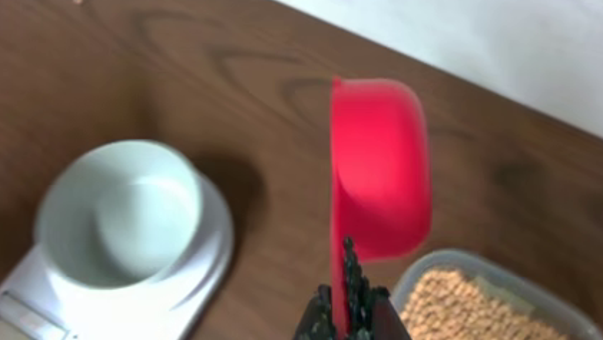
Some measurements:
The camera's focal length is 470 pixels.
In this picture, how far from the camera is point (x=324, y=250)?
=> Close to 42.6 centimeters.
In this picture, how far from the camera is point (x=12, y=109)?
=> Close to 50.4 centimeters.
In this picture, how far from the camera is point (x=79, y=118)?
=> Close to 49.7 centimeters.
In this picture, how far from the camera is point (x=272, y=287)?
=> Close to 41.2 centimeters.
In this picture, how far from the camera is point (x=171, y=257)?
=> Close to 38.8 centimeters.
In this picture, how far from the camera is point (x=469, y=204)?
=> Close to 44.0 centimeters.
